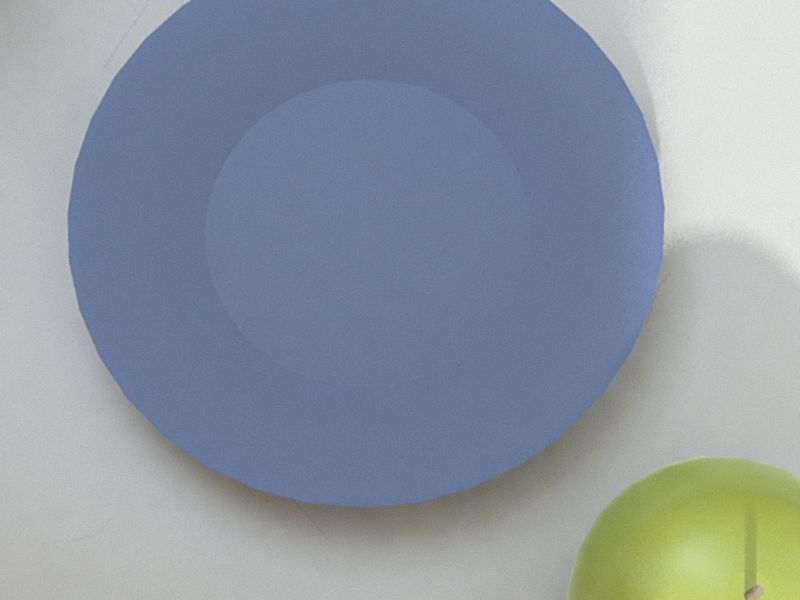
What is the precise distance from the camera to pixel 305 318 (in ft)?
1.455

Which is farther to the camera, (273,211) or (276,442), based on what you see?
(273,211)

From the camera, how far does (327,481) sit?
416 millimetres

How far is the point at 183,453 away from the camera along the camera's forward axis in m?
0.437

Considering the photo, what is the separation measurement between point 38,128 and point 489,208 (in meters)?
0.133

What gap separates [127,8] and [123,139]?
0.051 m

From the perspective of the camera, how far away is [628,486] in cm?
39.0

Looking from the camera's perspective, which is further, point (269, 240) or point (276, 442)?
point (269, 240)

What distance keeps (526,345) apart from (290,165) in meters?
0.085

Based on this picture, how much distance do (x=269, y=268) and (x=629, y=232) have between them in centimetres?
9.9

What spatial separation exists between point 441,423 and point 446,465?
14 mm

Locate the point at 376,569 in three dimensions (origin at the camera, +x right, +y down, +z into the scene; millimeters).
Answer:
(-6, 71, 427)

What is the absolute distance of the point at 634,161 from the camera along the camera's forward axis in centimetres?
44.0

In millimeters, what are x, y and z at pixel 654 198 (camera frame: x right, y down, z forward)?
(69, -27, 435)

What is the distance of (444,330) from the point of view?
0.441 metres

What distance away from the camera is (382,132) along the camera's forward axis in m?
0.459

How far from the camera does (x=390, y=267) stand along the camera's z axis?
1.467ft

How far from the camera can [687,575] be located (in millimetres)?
358

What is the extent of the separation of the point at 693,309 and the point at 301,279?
0.109 meters

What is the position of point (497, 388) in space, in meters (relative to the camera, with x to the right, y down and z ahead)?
(0.026, 0.024, 0.429)
